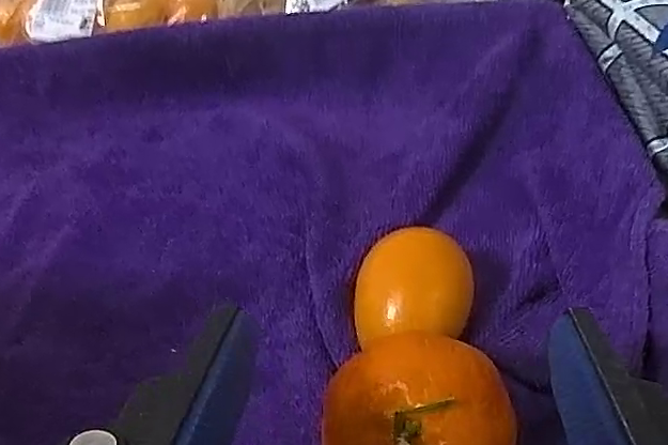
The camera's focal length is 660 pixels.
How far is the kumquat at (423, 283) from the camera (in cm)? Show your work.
Physical size ≈ 3.2 cm
Endpoints: (353, 290), (474, 278)
Size in pixels = √((474 − 353)² + (290 − 278)²) = 122 px
Depth = focal length × physical size ÷ size in pixels = 660 × 3.2 ÷ 122 = 17.3 cm
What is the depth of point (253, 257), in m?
0.21
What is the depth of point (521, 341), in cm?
17.2
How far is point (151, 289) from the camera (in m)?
0.20
